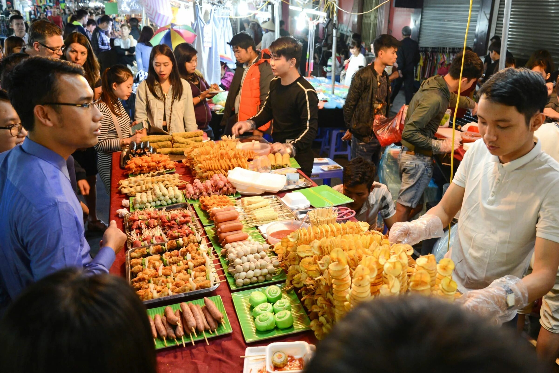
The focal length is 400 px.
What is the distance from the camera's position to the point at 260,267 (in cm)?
256

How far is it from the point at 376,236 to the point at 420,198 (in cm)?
335

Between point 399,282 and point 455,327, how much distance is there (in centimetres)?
121

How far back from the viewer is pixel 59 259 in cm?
190

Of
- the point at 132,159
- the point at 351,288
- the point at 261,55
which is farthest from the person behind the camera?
the point at 261,55

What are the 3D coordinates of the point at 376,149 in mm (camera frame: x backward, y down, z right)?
(-6297, -584, 1513)

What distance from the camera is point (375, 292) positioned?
71.1 inches

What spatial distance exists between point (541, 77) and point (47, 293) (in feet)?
7.66

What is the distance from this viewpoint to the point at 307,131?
4.80 m

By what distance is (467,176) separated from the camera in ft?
8.34

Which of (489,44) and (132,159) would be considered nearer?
(132,159)

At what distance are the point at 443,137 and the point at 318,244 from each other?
3.93m

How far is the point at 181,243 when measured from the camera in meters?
2.89

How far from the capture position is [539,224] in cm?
209

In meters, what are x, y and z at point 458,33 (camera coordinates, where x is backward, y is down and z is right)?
(-12.62, -4.80, 5.62)

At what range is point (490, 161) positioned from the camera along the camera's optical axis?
236 centimetres

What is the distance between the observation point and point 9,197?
6.29ft

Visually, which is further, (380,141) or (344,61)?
(344,61)

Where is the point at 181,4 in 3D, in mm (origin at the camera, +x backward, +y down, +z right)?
(-9469, -4285, -2314)

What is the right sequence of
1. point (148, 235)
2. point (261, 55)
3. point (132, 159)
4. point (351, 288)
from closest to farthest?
point (351, 288) → point (148, 235) → point (132, 159) → point (261, 55)

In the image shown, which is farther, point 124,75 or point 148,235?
point 124,75

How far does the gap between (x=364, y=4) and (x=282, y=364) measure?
55.9 feet

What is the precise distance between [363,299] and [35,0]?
55.2 ft
